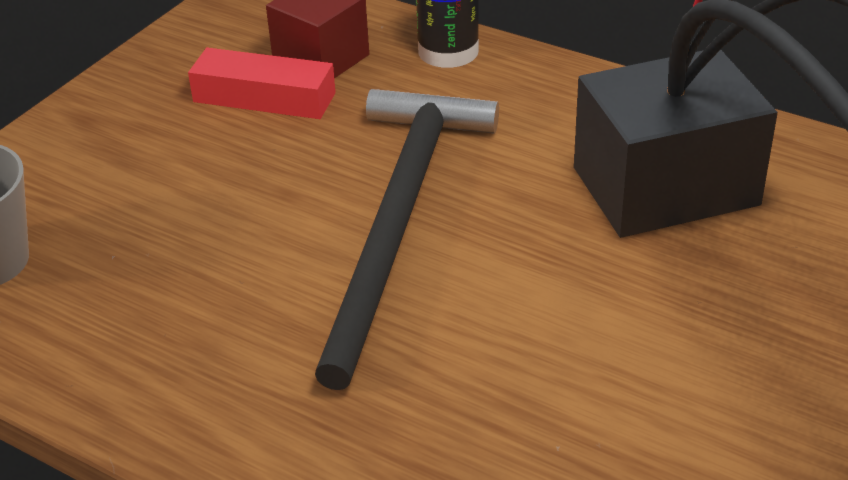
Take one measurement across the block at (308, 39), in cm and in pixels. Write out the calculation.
Actual span ≈ 8.8 cm
Edge pixels: (270, 39), (368, 39)
Span in pixels = 368 - 270 = 98 px
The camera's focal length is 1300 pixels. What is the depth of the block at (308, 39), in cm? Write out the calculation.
Depth = focal length · actual span / span in pixels = 1300 · 8.8 / 98 = 116.7 cm
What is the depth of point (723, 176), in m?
0.98
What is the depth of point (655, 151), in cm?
94.6
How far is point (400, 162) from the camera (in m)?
1.04
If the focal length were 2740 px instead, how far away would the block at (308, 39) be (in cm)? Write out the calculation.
Depth = focal length · actual span / span in pixels = 2740 · 8.8 / 98 = 246.0 cm
